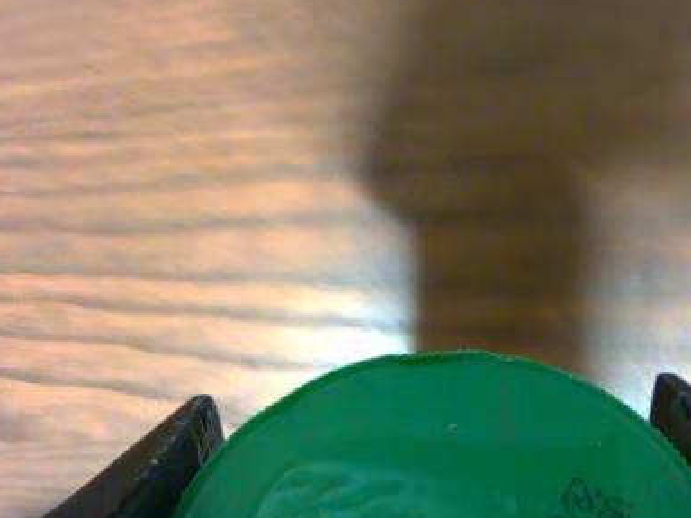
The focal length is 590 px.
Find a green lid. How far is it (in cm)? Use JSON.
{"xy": [461, 452], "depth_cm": 6.2}
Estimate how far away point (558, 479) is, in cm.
6.0
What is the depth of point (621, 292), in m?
0.142
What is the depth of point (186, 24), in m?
0.149
